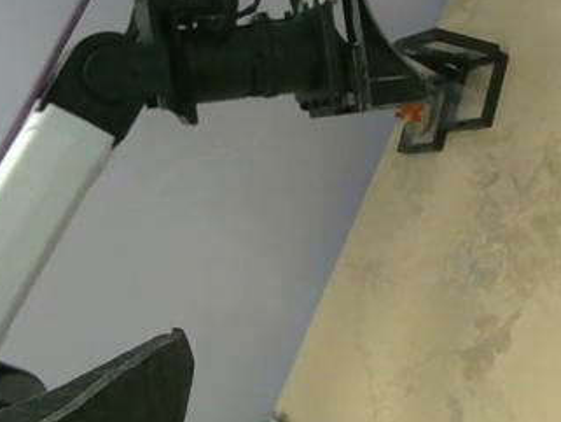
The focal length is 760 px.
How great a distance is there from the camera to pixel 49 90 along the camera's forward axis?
0.517 metres

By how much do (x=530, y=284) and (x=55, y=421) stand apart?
0.483 metres

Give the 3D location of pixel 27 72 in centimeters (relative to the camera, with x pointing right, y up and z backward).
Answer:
(-22.3, 12.6, -72.4)

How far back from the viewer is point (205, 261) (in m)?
0.823

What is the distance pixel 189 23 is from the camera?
55.3 cm

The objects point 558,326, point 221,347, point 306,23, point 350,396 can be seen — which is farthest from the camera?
point 221,347

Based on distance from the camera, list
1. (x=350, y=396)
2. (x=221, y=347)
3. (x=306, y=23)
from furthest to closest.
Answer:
1. (x=221, y=347)
2. (x=350, y=396)
3. (x=306, y=23)

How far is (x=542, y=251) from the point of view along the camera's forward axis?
20.99 inches

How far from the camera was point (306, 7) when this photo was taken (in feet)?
1.893

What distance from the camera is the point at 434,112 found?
71.5 centimetres

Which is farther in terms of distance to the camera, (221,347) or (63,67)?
(221,347)

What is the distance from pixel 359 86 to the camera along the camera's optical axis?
575 mm

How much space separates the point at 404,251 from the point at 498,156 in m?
0.141

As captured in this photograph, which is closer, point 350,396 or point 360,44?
point 360,44

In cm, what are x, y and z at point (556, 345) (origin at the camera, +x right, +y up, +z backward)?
(18.6, -9.2, -49.5)

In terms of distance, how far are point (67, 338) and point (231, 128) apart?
26.4cm

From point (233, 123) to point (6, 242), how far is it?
309mm

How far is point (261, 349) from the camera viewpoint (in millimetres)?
871

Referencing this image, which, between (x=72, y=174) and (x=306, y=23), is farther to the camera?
(x=306, y=23)

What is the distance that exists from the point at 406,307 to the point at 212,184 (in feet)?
0.797

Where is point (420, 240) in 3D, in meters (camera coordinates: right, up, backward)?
(0.130, -0.027, -0.692)

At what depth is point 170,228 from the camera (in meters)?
0.803

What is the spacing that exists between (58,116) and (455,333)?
33.4cm
